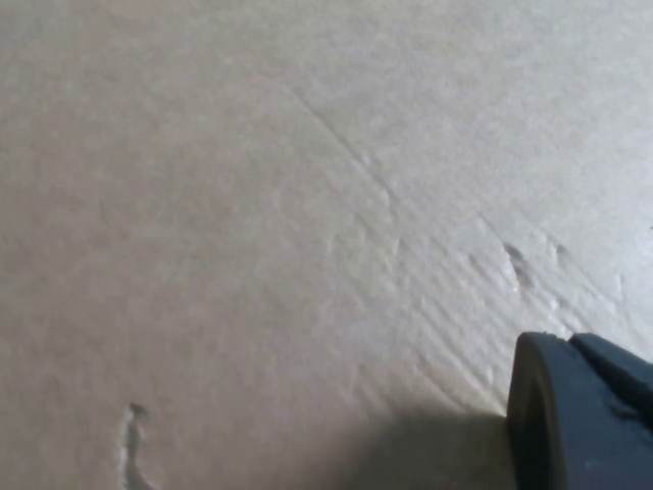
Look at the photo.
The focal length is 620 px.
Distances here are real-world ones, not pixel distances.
point (88, 60)–point (98, 108) distance = 17 mm
depth of point (613, 375) = 97 mm
point (642, 415) to point (109, 124) straight line = 128 mm
camera proximity point (88, 60) vs point (647, 434) = point (647, 434)
point (642, 415) camera depth = 88 mm
